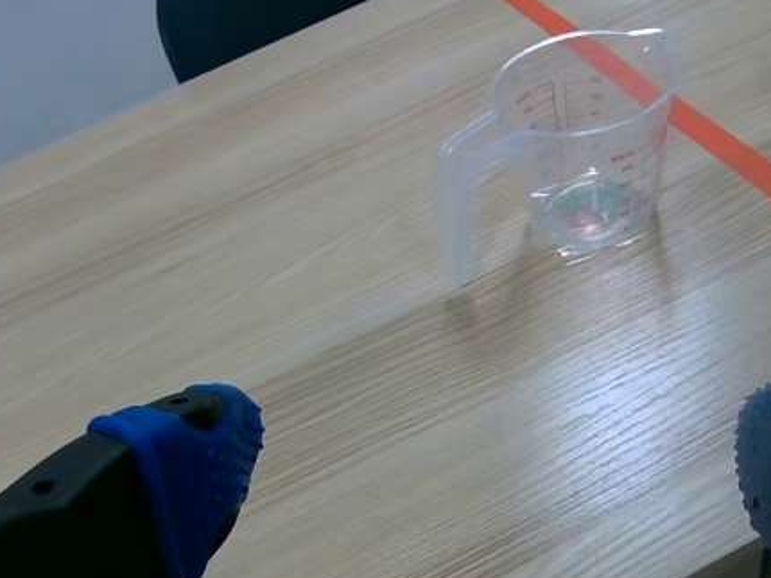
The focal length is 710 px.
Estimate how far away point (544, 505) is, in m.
0.308
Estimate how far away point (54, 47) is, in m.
0.826
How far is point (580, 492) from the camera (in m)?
0.308
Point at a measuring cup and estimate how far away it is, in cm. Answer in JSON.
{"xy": [578, 144], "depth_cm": 33.0}
